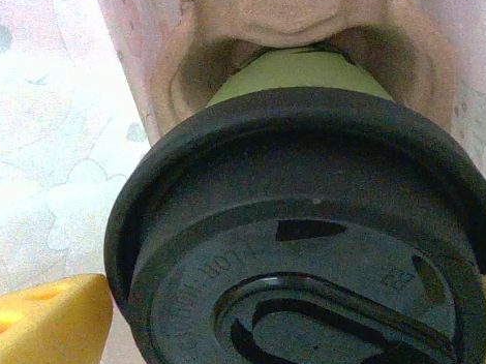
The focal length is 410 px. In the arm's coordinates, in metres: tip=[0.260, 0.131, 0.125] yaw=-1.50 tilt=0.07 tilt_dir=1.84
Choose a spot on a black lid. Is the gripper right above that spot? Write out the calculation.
Black lid: at (307, 254)
Where the gripper would land: (285, 295)
Offset right in the image ≈ 0.004 m
Offset up in the image ≈ 0.021 m
Image right, in the arm's axes = (cos(yaw), sin(yaw)) = (cos(-1.50), sin(-1.50)) = (0.071, -0.997)
Image up, in the arm's axes = (-sin(yaw), cos(yaw)) = (0.997, 0.071)
Move = offset right * image right + offset up * image up = 0.004 * (0.071, -0.997) + 0.021 * (0.997, 0.071) = (0.021, -0.002) m
Target = tip + move = (0.260, 0.131) + (0.021, -0.002) = (0.281, 0.129) m
Distance to move = sqrt(0.021^2 + (-0.002)^2) = 0.021 m
Lined up (within 0.02 m)? 0.021 >= 0.02, so no
